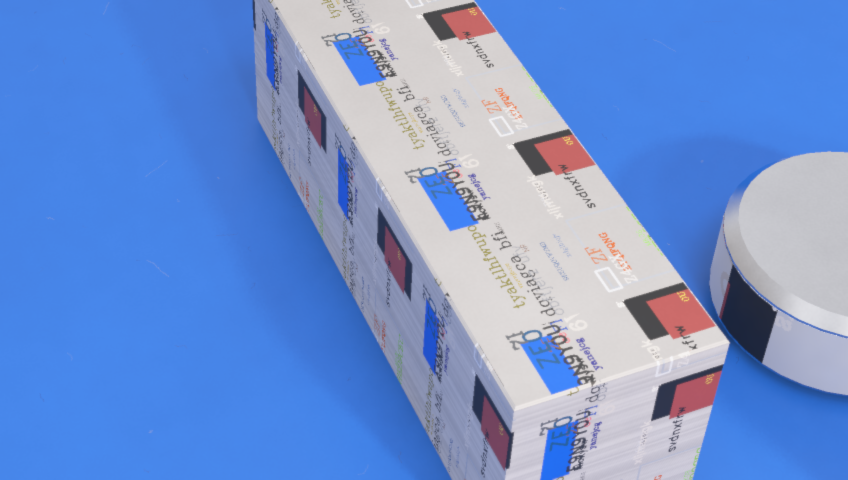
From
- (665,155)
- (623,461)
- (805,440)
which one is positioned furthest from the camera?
(665,155)

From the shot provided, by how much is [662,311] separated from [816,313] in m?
0.073

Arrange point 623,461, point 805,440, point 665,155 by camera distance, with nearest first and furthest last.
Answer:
point 623,461, point 805,440, point 665,155

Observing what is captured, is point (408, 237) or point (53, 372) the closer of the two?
point (408, 237)

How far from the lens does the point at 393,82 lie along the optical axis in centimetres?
48.2

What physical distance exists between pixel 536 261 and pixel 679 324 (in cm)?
4.3

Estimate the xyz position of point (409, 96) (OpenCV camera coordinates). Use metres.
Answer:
(-0.004, -0.044, 0.478)

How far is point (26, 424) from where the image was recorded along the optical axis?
1.532 feet

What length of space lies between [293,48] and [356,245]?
0.068 metres

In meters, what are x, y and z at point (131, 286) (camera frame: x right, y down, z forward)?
(-0.096, 0.015, 0.509)

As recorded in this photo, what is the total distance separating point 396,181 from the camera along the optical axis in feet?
1.476

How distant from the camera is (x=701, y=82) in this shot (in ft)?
1.960

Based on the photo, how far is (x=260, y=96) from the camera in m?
0.557

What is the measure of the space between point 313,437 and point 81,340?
0.275 feet

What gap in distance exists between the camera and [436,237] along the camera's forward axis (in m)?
0.434

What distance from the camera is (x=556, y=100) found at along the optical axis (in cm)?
58.6

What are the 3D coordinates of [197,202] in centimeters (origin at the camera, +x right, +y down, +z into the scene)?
(-7.9, -1.3, 53.9)

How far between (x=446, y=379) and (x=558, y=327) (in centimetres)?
4.2

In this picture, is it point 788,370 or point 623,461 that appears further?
point 788,370

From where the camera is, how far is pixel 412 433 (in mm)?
470

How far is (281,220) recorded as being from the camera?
1.752 feet

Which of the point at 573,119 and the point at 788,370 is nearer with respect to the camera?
the point at 788,370

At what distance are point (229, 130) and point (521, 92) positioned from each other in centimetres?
13.3
